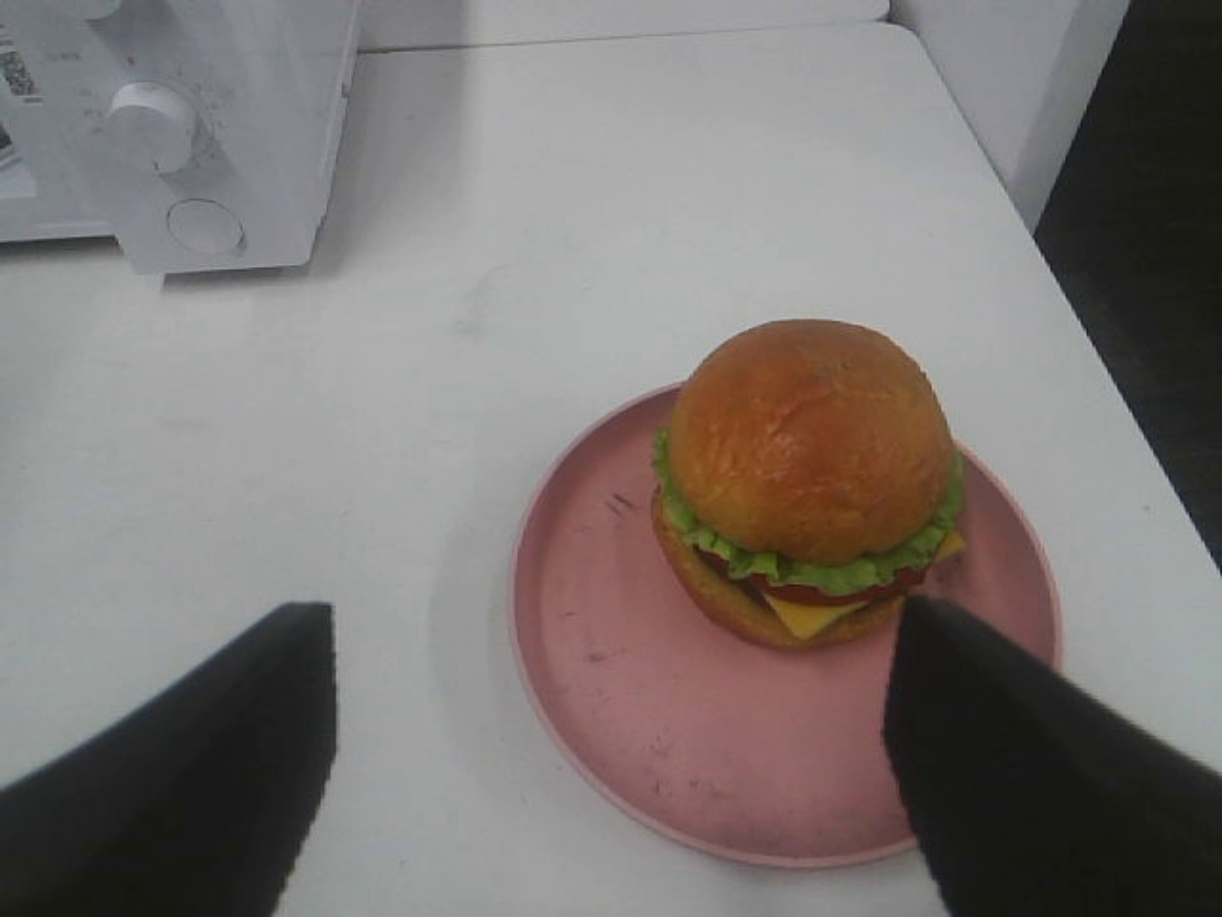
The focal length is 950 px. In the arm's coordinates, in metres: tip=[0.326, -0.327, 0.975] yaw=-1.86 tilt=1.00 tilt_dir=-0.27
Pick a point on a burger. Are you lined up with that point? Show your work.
Burger: at (812, 461)
Where the gripper would land if it went straight down: below the picture
Offset right in the picture ~ 0.065 m
Offset up in the picture ~ 0.123 m
Picture right, in the arm's axes = (cos(yaw), sin(yaw)) = (cos(-1.86), sin(-1.86)) = (-0.285, -0.958)
Picture up, in the arm's axes = (-sin(yaw), cos(yaw)) = (0.958, -0.285)
Move = offset right * picture right + offset up * picture up = 0.065 * (-0.285, -0.958) + 0.123 * (0.958, -0.285) = (0.099, -0.097) m
New position = tip + move = (0.326, -0.327) + (0.099, -0.097) = (0.425, -0.424) m
Length of the move = sqrt(0.099**2 + (-0.097)**2) = 0.139 m
Lined up (within 0.02 m)? 0.139 >= 0.02, so no
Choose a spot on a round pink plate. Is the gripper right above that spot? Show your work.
Round pink plate: at (631, 669)
Where the gripper would land if it went straight down: below the picture
Offset right in the picture ~ 0.007 m
Offset up in the picture ~ 0.091 m
Picture right, in the arm's axes = (cos(yaw), sin(yaw)) = (cos(-1.86), sin(-1.86)) = (-0.285, -0.958)
Picture up, in the arm's axes = (-sin(yaw), cos(yaw)) = (0.958, -0.285)
Move = offset right * picture right + offset up * picture up = 0.007 * (-0.285, -0.958) + 0.091 * (0.958, -0.285) = (0.085, -0.033) m
New position = tip + move = (0.326, -0.327) + (0.085, -0.033) = (0.411, -0.360) m
Length of the move = sqrt(0.085**2 + (-0.033)**2) = 0.091 m
Lined up (within 0.02 m)? 0.091 >= 0.02, so no
